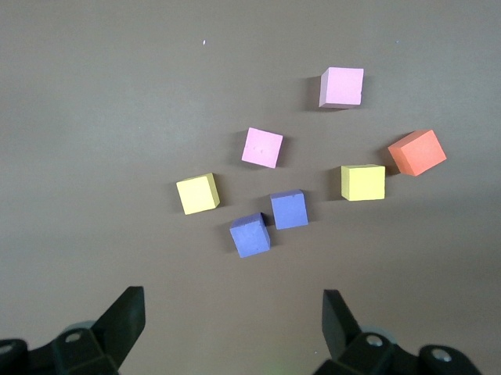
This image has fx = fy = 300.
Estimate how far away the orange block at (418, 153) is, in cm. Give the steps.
Real size: about 7.1 cm
Endpoints: (408, 135), (427, 170)
Size in the image = sqrt((427 - 408)^2 + (170 - 135)^2) = 40 px
Depth = focal length * real size / size in the image = 300 * 7.1 / 40 = 53.2 cm
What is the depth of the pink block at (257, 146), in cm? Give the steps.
Real size: about 6.1 cm
Endpoints: (245, 143), (279, 152)
Size in the image = sqrt((279 - 245)^2 + (152 - 143)^2) = 35 px
Depth = focal length * real size / size in the image = 300 * 6.1 / 35 = 52.3 cm
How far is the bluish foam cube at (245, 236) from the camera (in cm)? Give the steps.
Real size: about 6.4 cm
Endpoints: (234, 240), (266, 230)
Size in the image = sqrt((266 - 234)^2 + (240 - 230)^2) = 34 px
Depth = focal length * real size / size in the image = 300 * 6.4 / 34 = 56.5 cm
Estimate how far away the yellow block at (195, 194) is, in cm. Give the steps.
Real size: about 6.9 cm
Endpoints: (181, 198), (216, 189)
Size in the image = sqrt((216 - 181)^2 + (198 - 189)^2) = 36 px
Depth = focal length * real size / size in the image = 300 * 6.9 / 36 = 57.5 cm
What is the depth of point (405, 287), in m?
0.634
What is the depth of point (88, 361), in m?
0.086
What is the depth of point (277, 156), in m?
0.541
